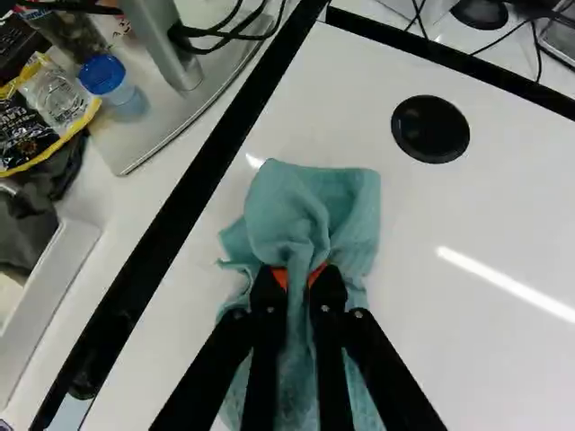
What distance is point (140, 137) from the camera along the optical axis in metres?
0.295

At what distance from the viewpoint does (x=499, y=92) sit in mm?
255

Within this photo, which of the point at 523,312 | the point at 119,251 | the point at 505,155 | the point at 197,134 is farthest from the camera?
the point at 197,134

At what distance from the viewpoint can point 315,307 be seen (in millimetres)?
129

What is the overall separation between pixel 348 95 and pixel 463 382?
316 mm

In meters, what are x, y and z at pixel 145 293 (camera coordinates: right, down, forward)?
(-0.180, 0.085, 0.257)

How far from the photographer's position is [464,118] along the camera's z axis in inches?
9.71

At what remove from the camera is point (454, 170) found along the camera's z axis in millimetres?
233

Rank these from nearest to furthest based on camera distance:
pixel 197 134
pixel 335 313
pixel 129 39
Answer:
pixel 335 313, pixel 197 134, pixel 129 39

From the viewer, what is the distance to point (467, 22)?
27.4 cm

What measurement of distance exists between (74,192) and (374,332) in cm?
39.8

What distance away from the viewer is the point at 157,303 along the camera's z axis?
0.202m

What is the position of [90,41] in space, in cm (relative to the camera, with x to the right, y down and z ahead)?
(-31.8, -28.2, 31.7)

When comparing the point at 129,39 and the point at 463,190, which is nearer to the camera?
the point at 463,190

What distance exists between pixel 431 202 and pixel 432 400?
0.184m

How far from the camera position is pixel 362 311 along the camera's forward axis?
12.6 centimetres

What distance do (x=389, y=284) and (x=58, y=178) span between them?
43.6 centimetres

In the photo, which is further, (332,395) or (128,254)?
(128,254)

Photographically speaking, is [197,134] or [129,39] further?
[129,39]

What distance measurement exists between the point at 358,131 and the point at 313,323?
0.696ft

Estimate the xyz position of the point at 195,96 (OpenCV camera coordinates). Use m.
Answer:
(-0.143, -0.182, 0.307)

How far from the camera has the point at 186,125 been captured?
11.78 inches

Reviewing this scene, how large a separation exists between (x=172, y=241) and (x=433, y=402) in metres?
0.320
